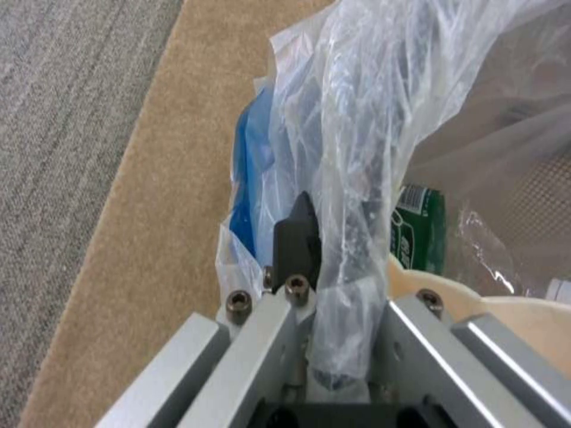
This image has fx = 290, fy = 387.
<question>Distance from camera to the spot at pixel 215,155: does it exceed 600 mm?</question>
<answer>no</answer>
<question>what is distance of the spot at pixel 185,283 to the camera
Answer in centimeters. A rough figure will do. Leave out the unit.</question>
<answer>37</answer>
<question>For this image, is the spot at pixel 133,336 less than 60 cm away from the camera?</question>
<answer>yes</answer>
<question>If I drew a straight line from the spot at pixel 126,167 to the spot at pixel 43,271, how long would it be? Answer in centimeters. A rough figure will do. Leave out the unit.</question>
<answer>14</answer>
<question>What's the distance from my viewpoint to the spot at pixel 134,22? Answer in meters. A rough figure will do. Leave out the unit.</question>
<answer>0.52</answer>
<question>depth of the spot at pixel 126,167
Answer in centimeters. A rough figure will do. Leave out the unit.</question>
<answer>42</answer>
